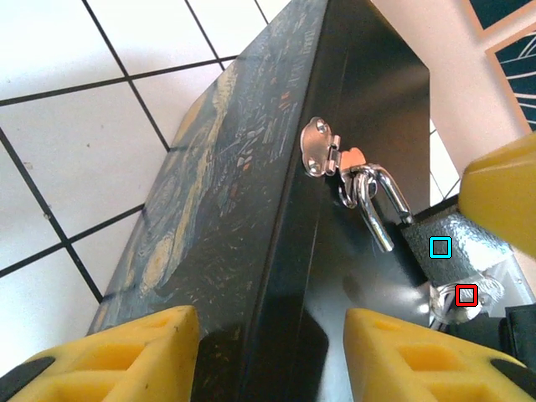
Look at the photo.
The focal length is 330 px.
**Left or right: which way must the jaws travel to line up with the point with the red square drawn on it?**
Aligning the TCP with the point with the red square drawn on it requires a shift to the right.

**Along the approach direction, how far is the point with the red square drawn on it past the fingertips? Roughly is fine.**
Looking down the gripper's axis, the fingertips are behind the point with the red square drawn on it by 3 centimeters.

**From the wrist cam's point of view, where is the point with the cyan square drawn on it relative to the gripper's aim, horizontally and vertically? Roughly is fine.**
Before approaching the point with the cyan square drawn on it, the arm must first move 6 centimeters right and 0 centimeters up.

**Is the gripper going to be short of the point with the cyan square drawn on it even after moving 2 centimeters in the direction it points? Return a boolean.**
true

